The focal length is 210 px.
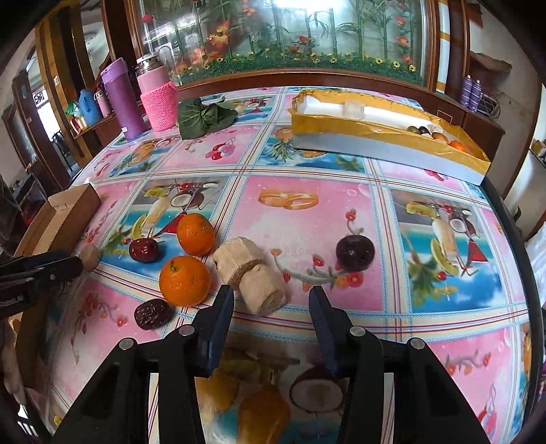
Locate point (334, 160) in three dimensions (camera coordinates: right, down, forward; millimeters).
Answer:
(75, -88, 224)

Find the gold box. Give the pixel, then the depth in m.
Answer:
[386, 150], 0.204 m

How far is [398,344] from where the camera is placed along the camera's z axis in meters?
0.065

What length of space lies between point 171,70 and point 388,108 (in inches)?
54.58

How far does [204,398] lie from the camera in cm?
9.4

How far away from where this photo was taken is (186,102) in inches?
11.31

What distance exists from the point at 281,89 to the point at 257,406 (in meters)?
0.528

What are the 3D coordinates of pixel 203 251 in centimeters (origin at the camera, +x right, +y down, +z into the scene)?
(-4.9, 1.2, 15.0)

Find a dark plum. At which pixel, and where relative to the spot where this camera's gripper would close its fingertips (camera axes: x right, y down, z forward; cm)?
[355,253], offset (5.4, -2.5, -0.2)

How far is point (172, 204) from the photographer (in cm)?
20.5

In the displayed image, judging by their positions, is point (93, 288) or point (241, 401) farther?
point (93, 288)

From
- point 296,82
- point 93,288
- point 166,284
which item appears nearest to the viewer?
point 166,284

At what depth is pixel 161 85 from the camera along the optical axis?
304 mm

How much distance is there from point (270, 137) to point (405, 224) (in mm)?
209

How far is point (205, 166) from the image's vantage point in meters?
0.242

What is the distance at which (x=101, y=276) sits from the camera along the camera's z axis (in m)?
0.156

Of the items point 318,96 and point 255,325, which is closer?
point 255,325

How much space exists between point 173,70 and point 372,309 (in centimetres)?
157.3

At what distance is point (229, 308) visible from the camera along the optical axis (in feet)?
0.323
